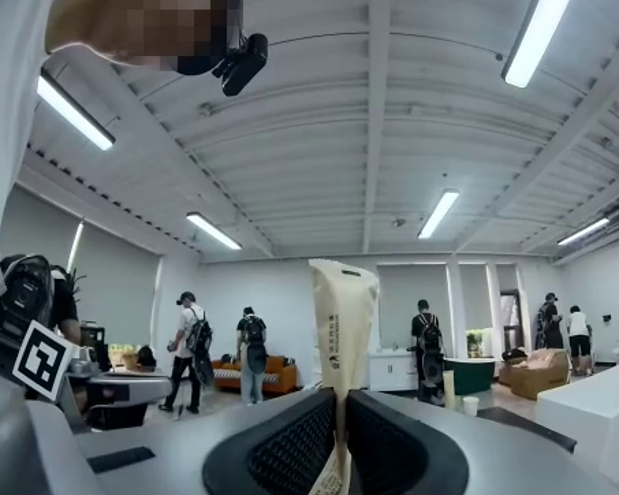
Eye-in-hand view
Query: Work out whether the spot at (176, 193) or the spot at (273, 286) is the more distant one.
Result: the spot at (273, 286)
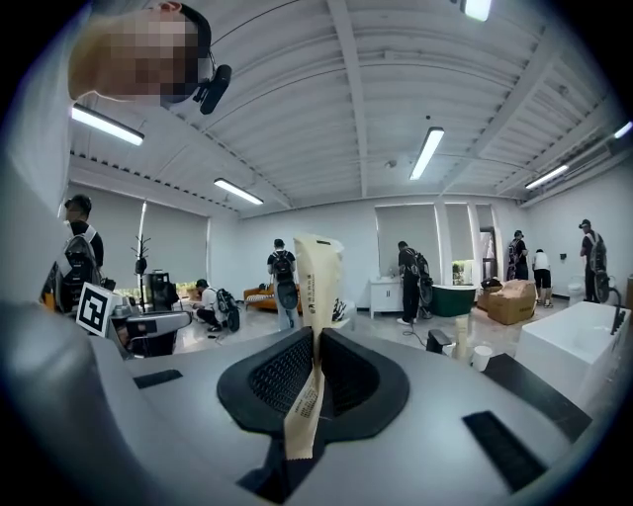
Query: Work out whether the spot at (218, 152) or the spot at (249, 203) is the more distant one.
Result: the spot at (249, 203)
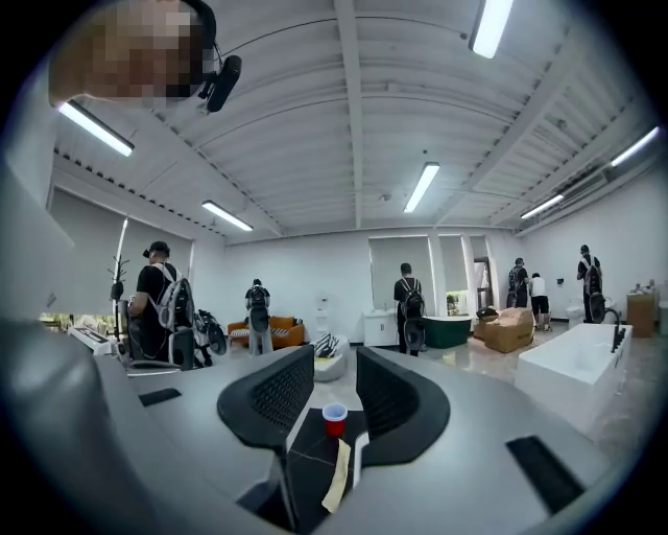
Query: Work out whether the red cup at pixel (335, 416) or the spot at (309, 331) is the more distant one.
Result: the spot at (309, 331)
